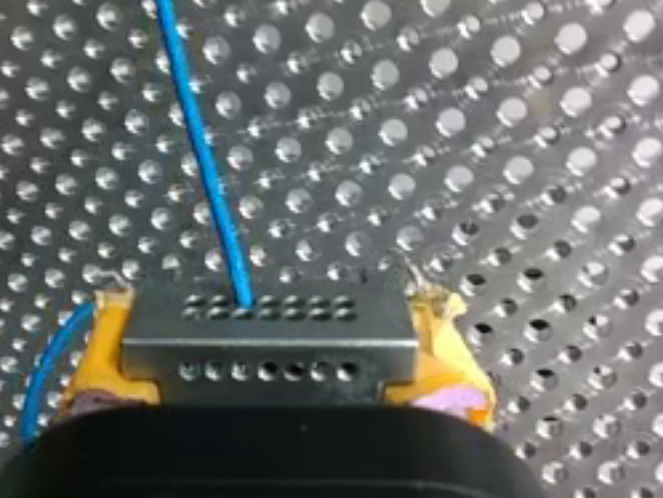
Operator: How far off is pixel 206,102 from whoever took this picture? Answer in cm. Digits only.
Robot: 30.3
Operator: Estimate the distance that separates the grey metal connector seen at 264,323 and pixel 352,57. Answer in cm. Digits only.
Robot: 18.2
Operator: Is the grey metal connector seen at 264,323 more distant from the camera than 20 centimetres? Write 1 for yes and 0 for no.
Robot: 0
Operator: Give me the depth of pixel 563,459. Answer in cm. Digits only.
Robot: 31.3
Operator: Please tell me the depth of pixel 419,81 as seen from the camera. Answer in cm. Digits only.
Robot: 28.1
